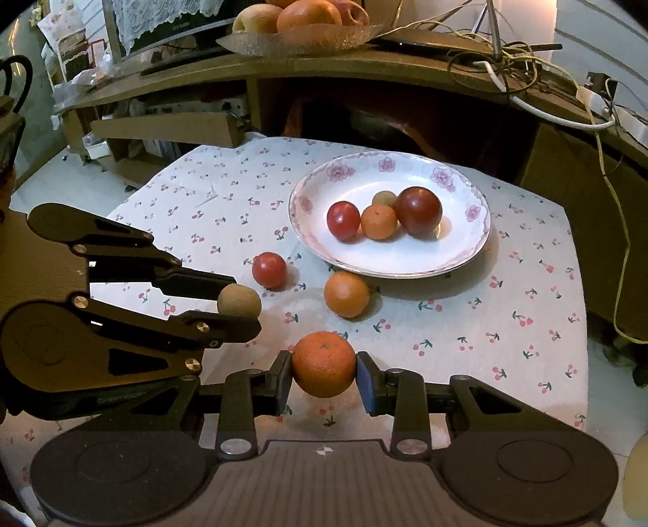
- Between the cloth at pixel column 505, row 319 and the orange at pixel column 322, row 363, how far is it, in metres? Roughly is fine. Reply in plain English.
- About 0.16 meters apart.
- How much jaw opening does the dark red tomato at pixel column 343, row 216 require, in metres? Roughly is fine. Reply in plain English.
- Best guess: 0.03 meters.
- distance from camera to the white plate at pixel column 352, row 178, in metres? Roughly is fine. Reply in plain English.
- That's 0.31 meters.
